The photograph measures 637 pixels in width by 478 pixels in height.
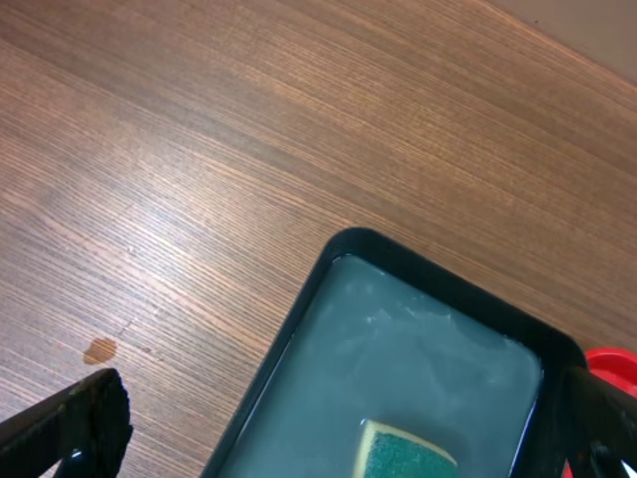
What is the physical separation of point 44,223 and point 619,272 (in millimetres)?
426

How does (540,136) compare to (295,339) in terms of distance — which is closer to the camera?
(295,339)

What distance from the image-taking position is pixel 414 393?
0.932 ft

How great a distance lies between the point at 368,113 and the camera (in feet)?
1.149

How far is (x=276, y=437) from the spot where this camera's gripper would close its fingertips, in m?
0.198

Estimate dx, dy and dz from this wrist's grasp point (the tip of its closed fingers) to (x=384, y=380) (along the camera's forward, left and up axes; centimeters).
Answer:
(19.0, -3.9, -6.0)

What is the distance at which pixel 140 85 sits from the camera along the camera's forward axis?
337mm

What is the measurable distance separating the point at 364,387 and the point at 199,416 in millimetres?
105

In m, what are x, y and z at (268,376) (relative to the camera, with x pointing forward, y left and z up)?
(0.278, 0.032, -0.088)

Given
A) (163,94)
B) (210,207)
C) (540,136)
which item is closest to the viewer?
(210,207)

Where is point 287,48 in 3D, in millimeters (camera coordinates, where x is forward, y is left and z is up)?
(361, 26, 159)

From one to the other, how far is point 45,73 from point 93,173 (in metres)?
0.092

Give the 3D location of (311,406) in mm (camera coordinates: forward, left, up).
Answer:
(276, 4, -108)

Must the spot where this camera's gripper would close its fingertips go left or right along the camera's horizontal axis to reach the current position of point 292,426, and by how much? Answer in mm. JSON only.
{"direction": "left", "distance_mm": 21}

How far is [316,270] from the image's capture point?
28.4 cm

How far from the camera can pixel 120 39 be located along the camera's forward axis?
348 mm

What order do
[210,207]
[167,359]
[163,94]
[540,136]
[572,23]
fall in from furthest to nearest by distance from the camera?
[572,23] → [540,136] → [163,94] → [210,207] → [167,359]

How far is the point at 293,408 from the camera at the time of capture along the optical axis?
275mm

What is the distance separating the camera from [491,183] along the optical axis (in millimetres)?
341

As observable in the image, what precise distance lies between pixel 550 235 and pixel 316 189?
189 millimetres

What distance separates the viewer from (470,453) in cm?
27.6

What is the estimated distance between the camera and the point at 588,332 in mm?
311

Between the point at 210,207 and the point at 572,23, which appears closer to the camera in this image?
the point at 210,207

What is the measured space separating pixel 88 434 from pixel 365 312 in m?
0.226

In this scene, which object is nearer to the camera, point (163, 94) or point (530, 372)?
point (530, 372)

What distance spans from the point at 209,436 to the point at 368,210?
0.612ft

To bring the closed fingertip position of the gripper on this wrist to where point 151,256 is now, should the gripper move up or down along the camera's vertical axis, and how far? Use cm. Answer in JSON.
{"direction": "up", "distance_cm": 2.2}
